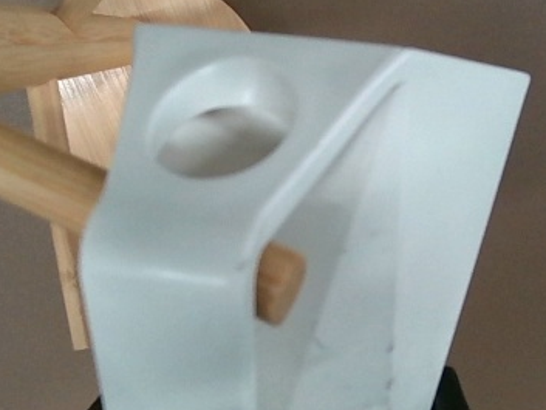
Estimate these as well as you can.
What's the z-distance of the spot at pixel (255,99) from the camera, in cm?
That's 10.6 centimetres.
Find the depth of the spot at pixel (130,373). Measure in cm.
Depth: 10.0 centimetres.
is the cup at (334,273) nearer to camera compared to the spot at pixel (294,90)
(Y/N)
N
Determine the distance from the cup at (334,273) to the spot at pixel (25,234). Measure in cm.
roughly 29.0 centimetres
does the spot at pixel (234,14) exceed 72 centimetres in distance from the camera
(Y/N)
N
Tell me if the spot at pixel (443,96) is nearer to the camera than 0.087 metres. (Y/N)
N
